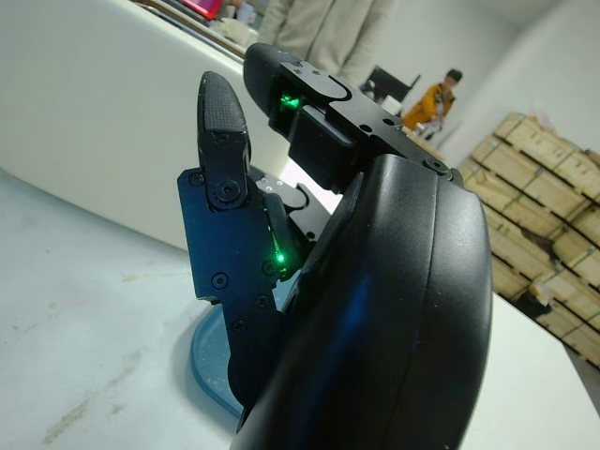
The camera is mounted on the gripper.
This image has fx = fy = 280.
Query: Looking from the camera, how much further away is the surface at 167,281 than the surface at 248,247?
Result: 13.4 cm.
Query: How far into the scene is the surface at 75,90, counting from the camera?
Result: 18.1 cm.
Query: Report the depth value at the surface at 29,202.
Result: 20.5 cm.
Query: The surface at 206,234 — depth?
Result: 7.7 cm.
